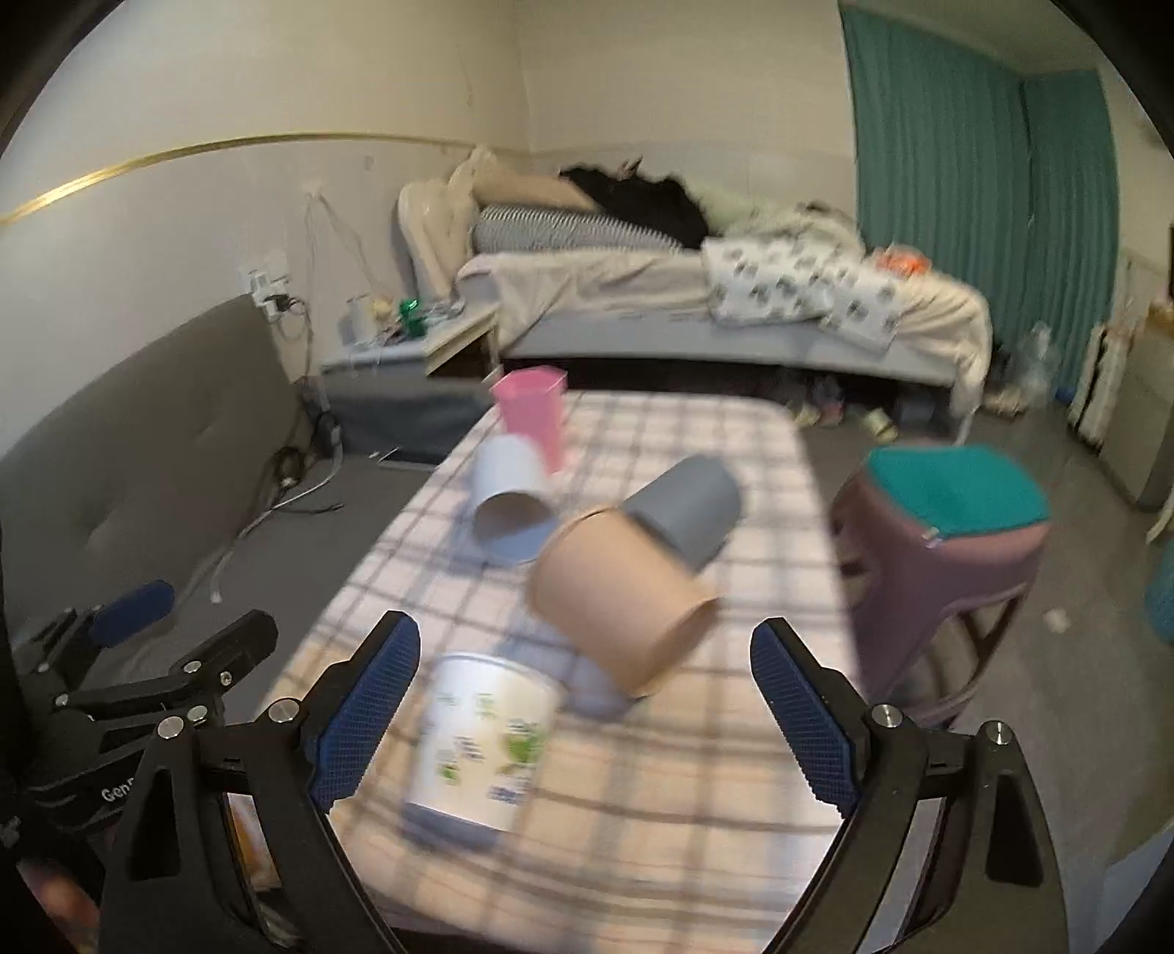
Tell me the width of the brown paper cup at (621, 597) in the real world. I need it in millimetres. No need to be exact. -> 73 millimeters
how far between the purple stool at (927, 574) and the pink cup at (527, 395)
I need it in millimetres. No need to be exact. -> 469 millimeters
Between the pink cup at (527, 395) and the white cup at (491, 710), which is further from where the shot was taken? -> the pink cup
